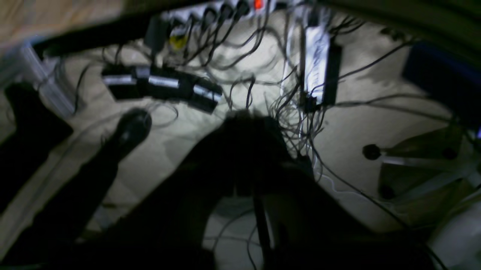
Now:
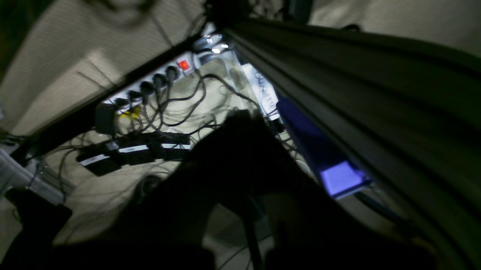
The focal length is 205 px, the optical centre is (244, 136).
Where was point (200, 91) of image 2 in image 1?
[252, 43]
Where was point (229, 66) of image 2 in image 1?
[292, 26]
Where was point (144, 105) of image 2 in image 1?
[193, 36]
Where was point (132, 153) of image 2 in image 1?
[158, 87]
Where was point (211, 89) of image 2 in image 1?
[265, 44]
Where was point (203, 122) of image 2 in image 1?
[240, 78]
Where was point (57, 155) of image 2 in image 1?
[80, 63]
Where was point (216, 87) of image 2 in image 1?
[270, 44]
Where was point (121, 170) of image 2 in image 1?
[142, 101]
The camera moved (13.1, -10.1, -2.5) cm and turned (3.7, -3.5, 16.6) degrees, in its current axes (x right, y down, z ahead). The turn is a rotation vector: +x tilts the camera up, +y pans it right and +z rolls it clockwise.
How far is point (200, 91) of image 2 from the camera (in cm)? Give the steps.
Match in image 1: (252, 43)
Lens distortion: small
Corrected for the turn = (252, 43) rotated by (-3.7, 3.5, -16.6) degrees = (240, 58)
Disparity in x = 240 − 200 = 40 px
Pixels from centre = 240 − 244 = -4 px
Depth = (focal length × move right − pixels from centre × move ahead) / disparity = (205 × 13.1 − (-4) × (-2.5)) / 40 = (2685.5 − 10) / 40 = 2675.5 / 40 = 66.9 cm
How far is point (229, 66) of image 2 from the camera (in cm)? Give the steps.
Match in image 1: (292, 26)
Lens distortion: small
Corrected for the turn = (292, 26) rotated by (-3.7, 3.5, -16.6) degrees = (272, 31)
Disparity in x = 272 − 229 = 43 px
Pixels from centre = 272 − 244 = 28 px
Depth = (focal length × move right − pixels from centre × move ahead) / disparity = (205 × 13.1 − 28 × (-2.5)) / 43 = (2685.5 − (-70)) / 43 = 2755.5 / 43 = 64.1 cm
